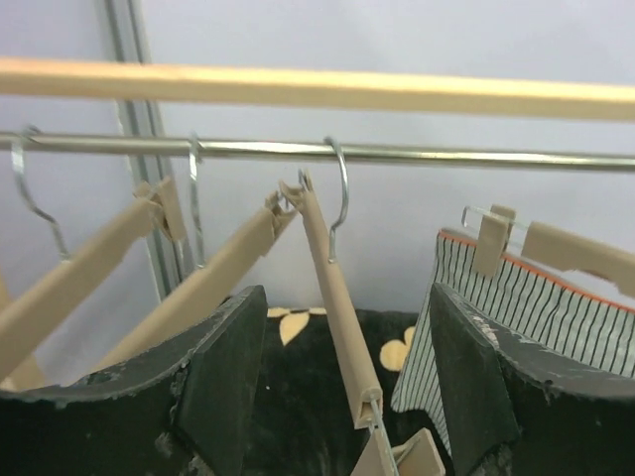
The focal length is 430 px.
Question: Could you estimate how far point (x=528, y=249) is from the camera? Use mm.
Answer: 326 mm.

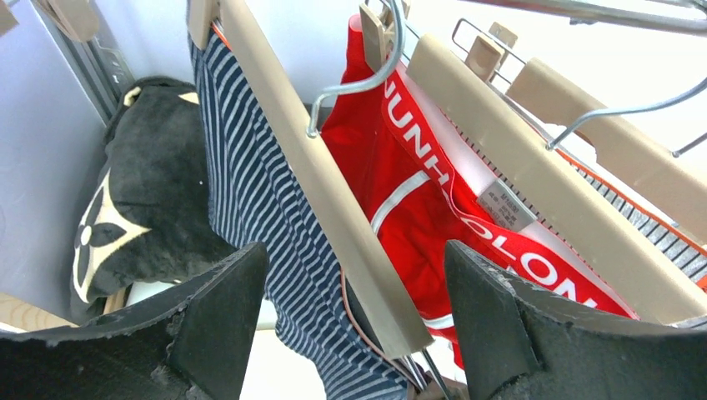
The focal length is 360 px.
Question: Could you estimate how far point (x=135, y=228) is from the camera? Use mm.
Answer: 429 mm.

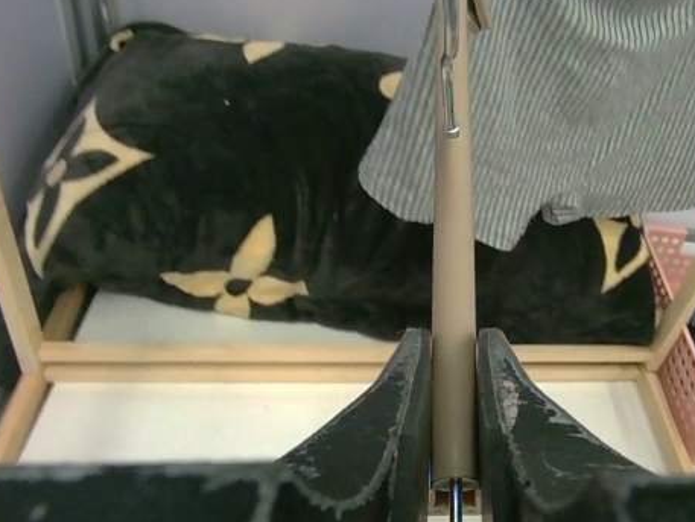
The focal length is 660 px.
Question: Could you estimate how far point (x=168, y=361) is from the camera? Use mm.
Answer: 619 mm.

